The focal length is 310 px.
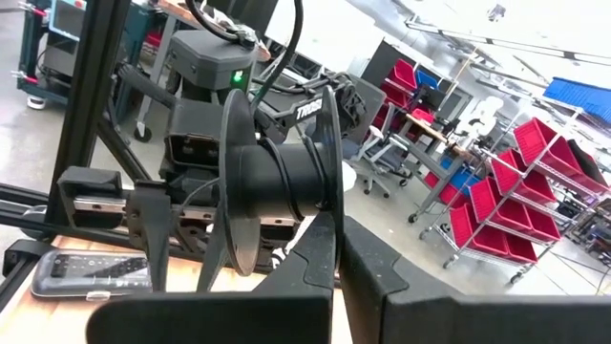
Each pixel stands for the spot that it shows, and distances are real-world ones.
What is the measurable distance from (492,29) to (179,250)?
523.4cm

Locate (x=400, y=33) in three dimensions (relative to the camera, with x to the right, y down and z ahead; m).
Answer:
(1.516, -2.266, 4.982)

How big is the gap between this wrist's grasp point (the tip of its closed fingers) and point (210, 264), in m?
0.133

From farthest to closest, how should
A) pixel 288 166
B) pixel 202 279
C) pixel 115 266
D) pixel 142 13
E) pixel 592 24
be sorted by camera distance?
pixel 592 24 > pixel 142 13 > pixel 115 266 > pixel 202 279 > pixel 288 166

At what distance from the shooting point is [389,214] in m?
3.467

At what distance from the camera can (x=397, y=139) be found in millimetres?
3734

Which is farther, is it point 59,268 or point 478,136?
point 478,136

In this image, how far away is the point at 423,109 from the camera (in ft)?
14.180

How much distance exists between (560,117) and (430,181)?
1.375 m

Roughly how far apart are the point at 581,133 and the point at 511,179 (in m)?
0.927

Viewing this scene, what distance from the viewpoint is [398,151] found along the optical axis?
12.665 ft

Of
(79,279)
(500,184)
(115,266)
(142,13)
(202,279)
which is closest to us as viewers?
(202,279)

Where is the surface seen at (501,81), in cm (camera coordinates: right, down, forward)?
(293.3, -138.4, 460.7)

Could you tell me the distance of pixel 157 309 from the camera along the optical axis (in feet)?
0.113

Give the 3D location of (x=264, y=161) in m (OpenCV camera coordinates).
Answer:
(-0.017, -0.005, 0.126)

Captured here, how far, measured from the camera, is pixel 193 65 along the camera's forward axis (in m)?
0.238

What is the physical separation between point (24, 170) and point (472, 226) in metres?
3.371

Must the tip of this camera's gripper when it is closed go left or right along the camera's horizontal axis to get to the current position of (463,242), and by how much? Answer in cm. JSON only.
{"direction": "right", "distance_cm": 149.5}

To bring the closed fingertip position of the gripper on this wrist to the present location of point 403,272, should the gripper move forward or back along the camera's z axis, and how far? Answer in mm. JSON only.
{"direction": "back", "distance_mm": 44}

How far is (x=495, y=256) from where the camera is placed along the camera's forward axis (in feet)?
10.177

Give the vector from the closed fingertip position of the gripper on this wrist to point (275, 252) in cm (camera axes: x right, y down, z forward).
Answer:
(-8.1, 15.6, 57.3)

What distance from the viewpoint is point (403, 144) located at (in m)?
3.703

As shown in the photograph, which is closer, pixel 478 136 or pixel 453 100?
pixel 478 136

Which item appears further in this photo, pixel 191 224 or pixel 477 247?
pixel 477 247

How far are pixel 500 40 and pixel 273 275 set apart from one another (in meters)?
5.310

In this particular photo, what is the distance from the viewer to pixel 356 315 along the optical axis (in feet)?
0.256

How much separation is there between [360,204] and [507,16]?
3.415 meters
